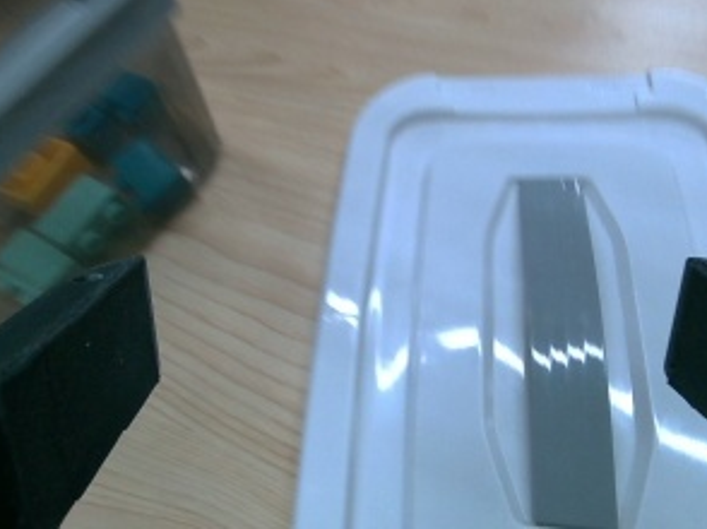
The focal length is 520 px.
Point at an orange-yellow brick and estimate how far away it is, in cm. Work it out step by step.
Position in the image: (54, 174)
Edge pixels: (14, 204), (73, 148)
Size in the image = sqrt((73 - 14)**2 + (204 - 148)**2) = 81 px
True size ~ 2.5 cm
Distance = focal length * true size / size in the image = 520 * 2.5 / 81 = 16.0 cm
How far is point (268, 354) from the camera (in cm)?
20.3
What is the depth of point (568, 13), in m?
0.27
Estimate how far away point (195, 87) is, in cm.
21.2
